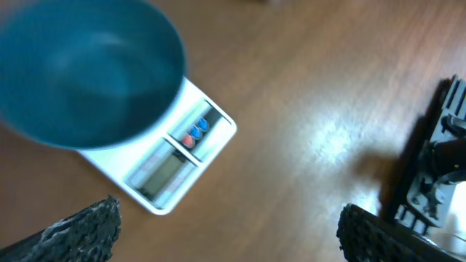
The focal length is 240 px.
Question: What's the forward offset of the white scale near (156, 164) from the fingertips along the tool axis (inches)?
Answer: 6.7

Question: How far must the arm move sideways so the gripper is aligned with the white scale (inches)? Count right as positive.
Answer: -3.7

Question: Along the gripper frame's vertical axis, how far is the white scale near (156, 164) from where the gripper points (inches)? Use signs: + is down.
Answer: 3.6

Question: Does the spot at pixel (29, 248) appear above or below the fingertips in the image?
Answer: below

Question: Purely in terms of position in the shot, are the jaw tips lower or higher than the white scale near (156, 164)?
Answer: lower

